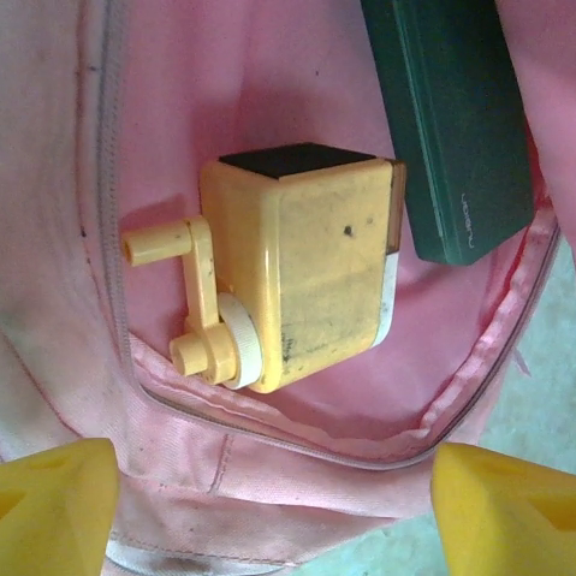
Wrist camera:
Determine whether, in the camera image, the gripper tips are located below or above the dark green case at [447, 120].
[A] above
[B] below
B
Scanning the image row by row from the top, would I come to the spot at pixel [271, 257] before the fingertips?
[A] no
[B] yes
B
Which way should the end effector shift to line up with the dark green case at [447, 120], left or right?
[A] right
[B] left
A
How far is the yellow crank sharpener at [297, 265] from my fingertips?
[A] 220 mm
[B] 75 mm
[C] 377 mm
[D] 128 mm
B
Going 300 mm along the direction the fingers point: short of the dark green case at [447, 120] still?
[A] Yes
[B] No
B
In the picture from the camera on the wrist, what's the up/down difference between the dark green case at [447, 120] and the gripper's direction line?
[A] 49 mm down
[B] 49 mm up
B
